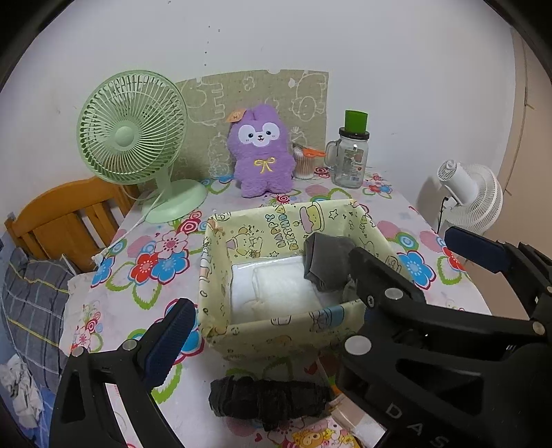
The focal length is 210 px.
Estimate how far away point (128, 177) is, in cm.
30.3
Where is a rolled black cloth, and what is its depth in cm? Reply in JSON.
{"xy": [269, 400], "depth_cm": 15.9}
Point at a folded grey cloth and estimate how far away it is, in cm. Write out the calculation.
Pixel: (328, 262)
Opposite edges: (321, 291), (331, 235)
Size in pixels = √((331 - 321)² + (291 - 235)²) = 57 px
Actual size ≈ 7.2 cm
Depth = focal length · actual size / size in pixels = 210 · 7.2 / 57 = 26.5 cm
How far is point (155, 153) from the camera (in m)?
0.296
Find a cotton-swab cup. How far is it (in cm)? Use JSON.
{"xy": [305, 163], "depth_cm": 49.4}
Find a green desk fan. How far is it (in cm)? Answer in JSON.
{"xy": [135, 137], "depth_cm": 25.1}
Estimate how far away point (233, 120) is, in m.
0.424
